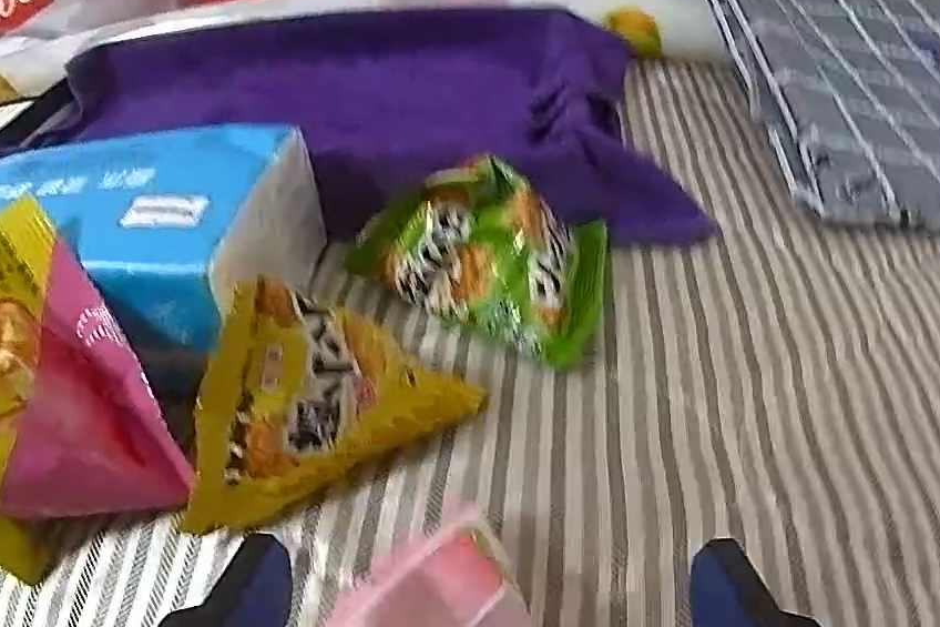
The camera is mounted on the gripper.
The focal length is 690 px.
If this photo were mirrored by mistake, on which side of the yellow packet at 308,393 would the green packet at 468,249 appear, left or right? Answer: left
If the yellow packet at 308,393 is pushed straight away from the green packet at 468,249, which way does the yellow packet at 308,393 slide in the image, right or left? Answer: left
